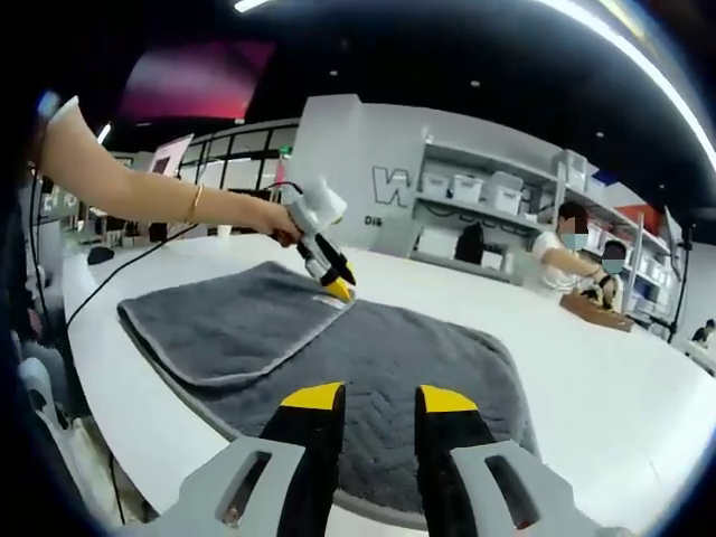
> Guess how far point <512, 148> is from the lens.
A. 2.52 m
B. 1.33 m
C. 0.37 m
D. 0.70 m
A. 2.52 m
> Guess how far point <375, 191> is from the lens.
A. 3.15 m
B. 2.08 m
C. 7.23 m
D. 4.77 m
A. 3.15 m
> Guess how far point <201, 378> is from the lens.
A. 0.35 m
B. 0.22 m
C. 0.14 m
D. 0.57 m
C. 0.14 m
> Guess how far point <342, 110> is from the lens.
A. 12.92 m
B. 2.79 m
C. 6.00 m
B. 2.79 m
